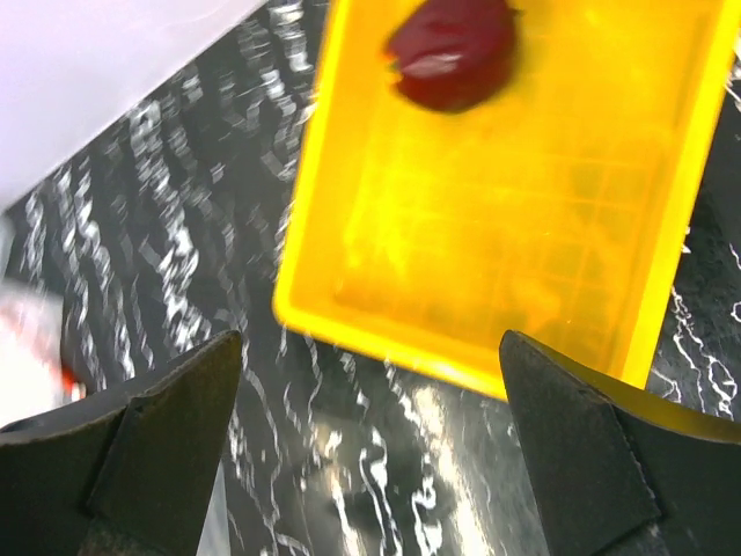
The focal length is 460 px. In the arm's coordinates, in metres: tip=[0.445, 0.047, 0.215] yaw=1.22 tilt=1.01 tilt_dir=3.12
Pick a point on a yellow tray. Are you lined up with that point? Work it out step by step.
Yellow tray: pixel (521, 232)
Spot straight below the gripper: (502, 323)
Gap right in the picture ≈ 0.016 m
Gap up in the picture ≈ 0.066 m
Picture right, in the arm's axes = (cos(yaw), sin(yaw)) = (cos(1.22), sin(1.22)) = (0.344, 0.939)
Picture up, in the arm's axes = (-sin(yaw), cos(yaw)) = (-0.939, 0.344)
Move = gap right × picture right + gap up × picture up = 0.016 × (0.344, 0.939) + 0.066 × (-0.939, 0.344) = (-0.056, 0.038) m
Goal = tip + move = (0.445, 0.047) + (-0.056, 0.038) = (0.389, 0.085) m
Distance to move = √((-0.056)² + 0.038²) = 0.068 m
Lined up (within 0.02 m)? 0.068 ≥ 0.02, so no
